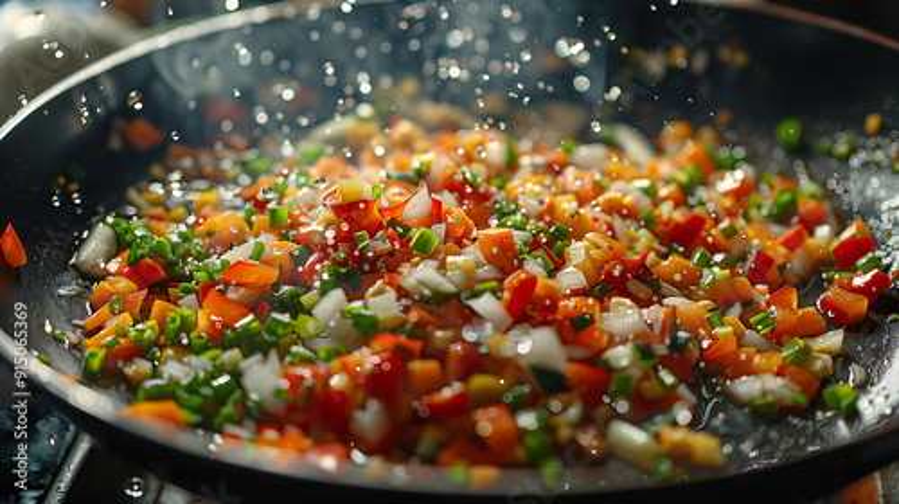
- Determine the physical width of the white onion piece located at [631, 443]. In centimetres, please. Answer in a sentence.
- The width across the white onion piece located at [631, 443] works out to 0.8cm.
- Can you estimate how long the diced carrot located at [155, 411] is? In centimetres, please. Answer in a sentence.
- From one end to the other, the diced carrot located at [155, 411] is roughly 1.5cm.
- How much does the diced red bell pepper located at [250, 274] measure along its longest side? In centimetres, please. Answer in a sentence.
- The real-world length of the diced red bell pepper located at [250, 274] comes to approximately 1.6cm.
